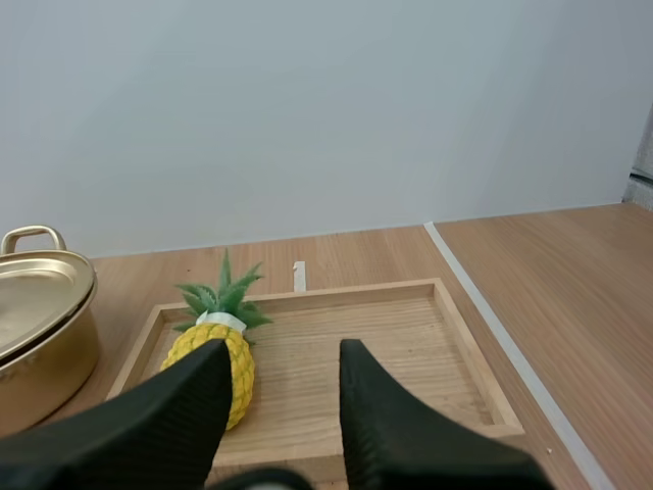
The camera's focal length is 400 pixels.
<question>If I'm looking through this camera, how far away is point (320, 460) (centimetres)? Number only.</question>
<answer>22.6</answer>
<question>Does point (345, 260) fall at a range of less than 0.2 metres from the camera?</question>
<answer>No</answer>
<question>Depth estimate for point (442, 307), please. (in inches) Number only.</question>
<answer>13.3</answer>
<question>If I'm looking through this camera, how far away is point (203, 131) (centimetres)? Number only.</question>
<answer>43.3</answer>
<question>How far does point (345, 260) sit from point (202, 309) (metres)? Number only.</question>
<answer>0.192</answer>
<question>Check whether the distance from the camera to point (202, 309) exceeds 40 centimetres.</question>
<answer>No</answer>
